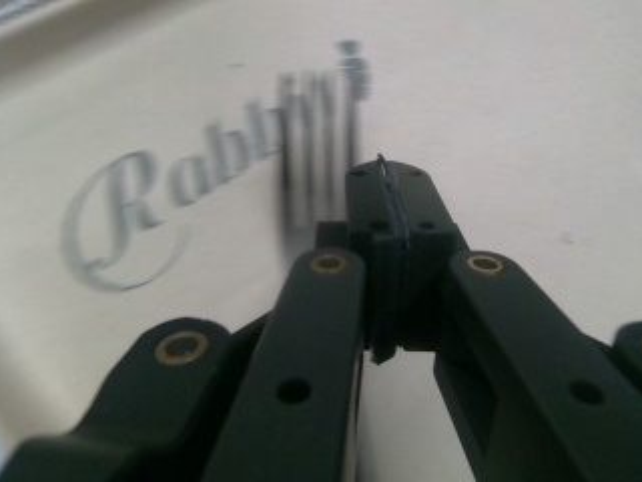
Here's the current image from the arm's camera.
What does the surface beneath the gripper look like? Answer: Off-white with dark printed lettering
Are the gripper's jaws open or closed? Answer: Closed
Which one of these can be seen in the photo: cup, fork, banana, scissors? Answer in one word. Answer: Fork
Estimate depth: pixel x=57, y=292. A rough figure will do. Write numbers in words. Answer: Four inches.
Need depth of pixel x=287, y=422 from the camera. A rough figure will do. Write numbers in words. Answer: Two inches.
Estimate depth: the tray at pixel x=580, y=121. A rough figure will do. Write numbers in words. Answer: Six inches.
Which of pixel x=640, y=65 or pixel x=137, y=149 is the shorter distance from the camera? Answer: Pixel x=137, y=149.
